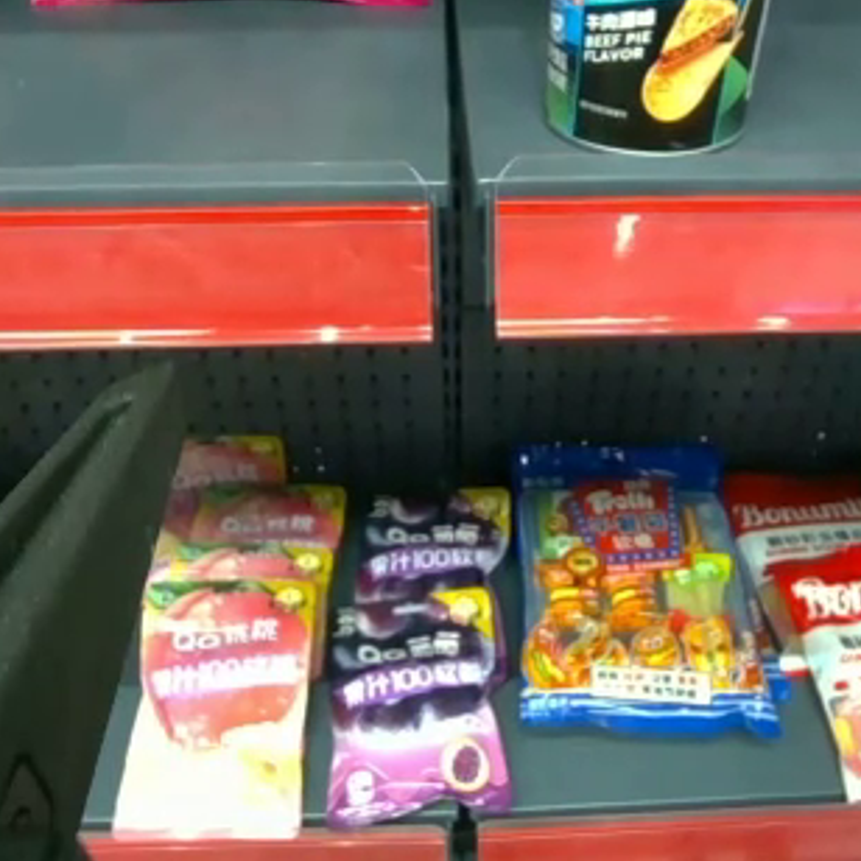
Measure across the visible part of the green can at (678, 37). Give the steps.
Real span ≈ 6.1 cm
Edge pixels: (549, 37), (758, 37)
Span in pixels = 758 - 549 = 209 px
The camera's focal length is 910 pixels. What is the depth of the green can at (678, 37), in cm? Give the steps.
Depth = focal length · real span / span in pixels = 910 · 6.1 / 209 = 26.6 cm
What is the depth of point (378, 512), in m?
0.698
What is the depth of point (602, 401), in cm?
70.2
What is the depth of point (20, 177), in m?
0.255
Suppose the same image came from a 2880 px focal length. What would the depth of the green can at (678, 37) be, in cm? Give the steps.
Depth = focal length · real span / span in pixels = 2880 · 6.1 / 209 = 84.1 cm
